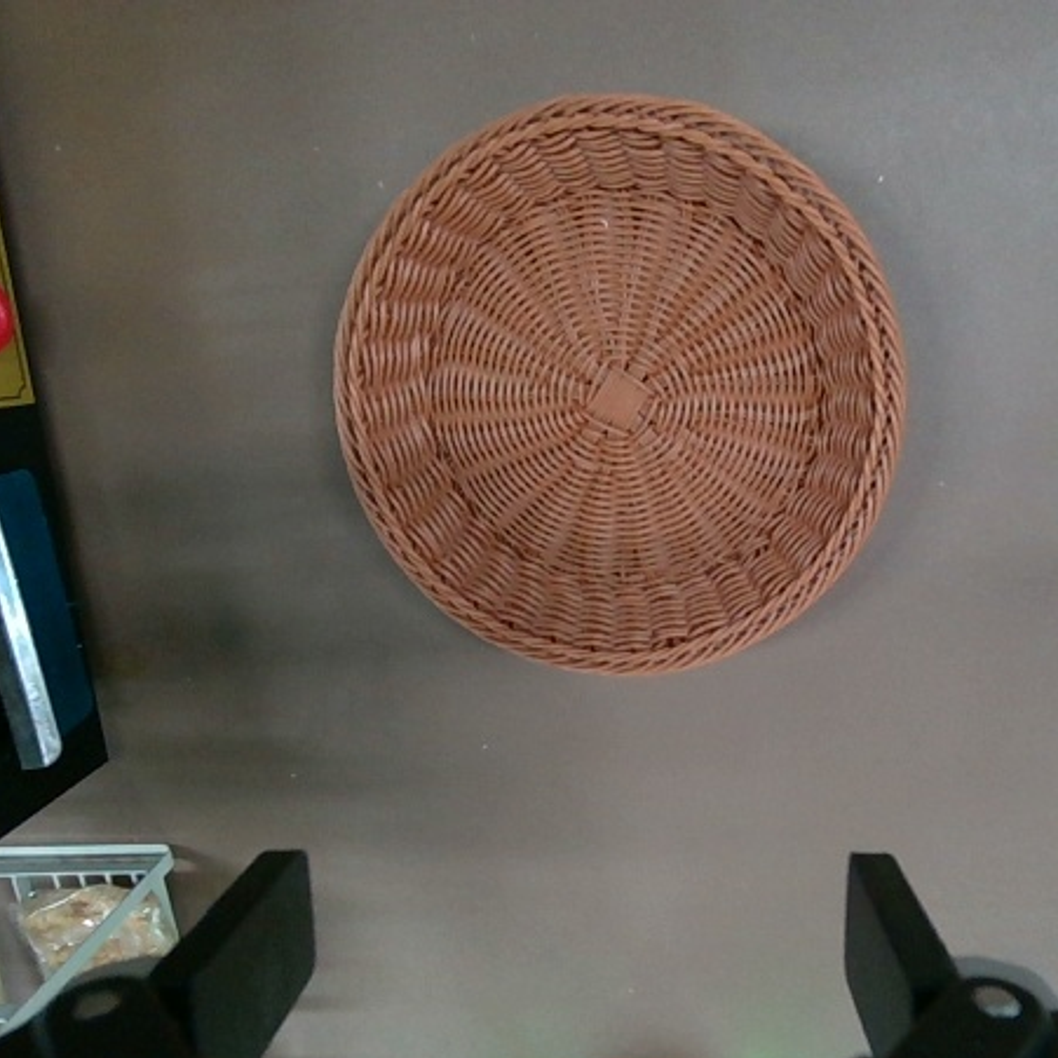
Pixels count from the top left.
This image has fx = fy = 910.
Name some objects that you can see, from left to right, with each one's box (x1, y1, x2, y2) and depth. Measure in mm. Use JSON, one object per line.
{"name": "clear plastic food package", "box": [19, 884, 178, 976], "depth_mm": 617}
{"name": "brown wicker basket", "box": [335, 96, 906, 673], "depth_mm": 497}

